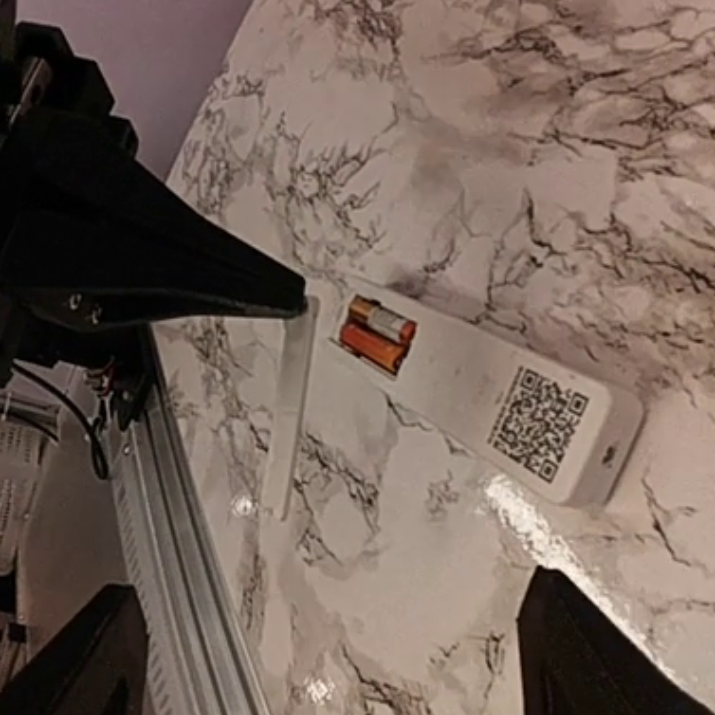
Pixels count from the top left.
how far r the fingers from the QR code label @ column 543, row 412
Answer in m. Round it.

About 0.10 metres.

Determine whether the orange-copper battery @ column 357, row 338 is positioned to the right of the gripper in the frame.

Yes.

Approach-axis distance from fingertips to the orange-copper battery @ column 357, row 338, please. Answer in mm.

About 167 millimetres.

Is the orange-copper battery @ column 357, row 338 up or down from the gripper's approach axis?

Down.

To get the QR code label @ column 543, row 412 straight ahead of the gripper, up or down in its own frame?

Down.

